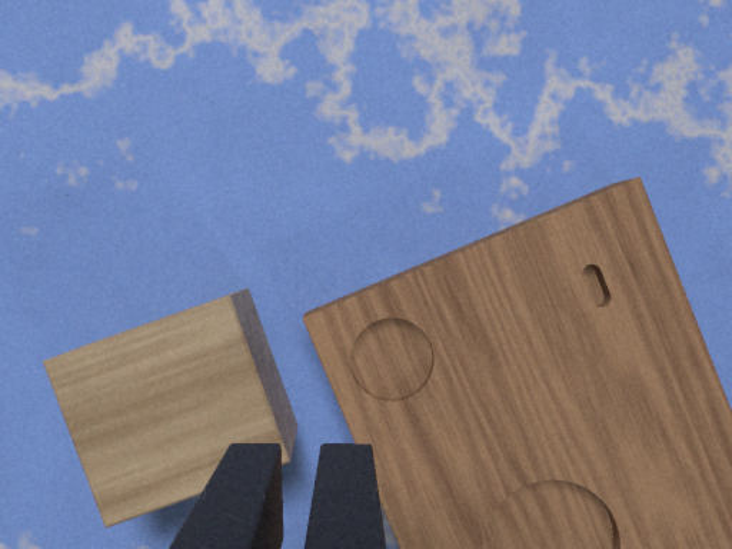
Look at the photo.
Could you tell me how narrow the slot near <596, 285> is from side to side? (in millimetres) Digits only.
5
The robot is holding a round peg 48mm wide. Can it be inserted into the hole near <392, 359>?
Nope
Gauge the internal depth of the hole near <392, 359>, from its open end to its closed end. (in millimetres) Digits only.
3
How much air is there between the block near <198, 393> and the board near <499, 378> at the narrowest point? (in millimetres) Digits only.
13
